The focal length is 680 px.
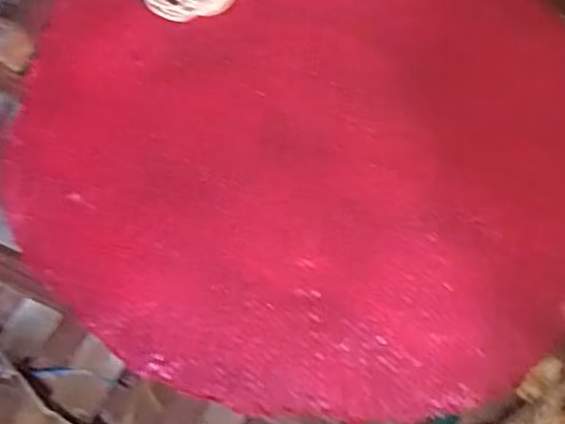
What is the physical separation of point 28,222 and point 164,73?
11.7 cm

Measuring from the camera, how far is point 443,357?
36.9 centimetres

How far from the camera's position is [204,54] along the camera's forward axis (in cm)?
42.7

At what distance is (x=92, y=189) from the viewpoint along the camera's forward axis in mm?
402

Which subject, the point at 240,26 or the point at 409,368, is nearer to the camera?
the point at 409,368

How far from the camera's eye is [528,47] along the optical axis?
0.41 meters

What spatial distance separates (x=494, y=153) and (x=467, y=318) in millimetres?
98

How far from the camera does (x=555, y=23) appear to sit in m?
0.42

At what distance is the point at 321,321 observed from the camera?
37.4cm

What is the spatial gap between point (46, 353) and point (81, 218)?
7.5cm

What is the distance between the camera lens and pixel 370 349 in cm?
36.9

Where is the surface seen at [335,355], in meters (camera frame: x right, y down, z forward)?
(0.028, 0.076, 0.370)

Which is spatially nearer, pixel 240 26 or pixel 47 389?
pixel 47 389

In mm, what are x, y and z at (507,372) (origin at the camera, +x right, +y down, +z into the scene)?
(121, 86, 367)

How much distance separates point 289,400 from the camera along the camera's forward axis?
366mm

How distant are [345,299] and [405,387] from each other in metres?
0.06

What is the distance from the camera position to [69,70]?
423 millimetres

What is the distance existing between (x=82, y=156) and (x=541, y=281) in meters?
0.27

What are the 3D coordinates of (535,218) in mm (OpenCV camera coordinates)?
(145, 4, 384)

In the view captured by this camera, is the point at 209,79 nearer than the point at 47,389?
No

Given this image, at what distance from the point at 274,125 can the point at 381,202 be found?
0.263ft
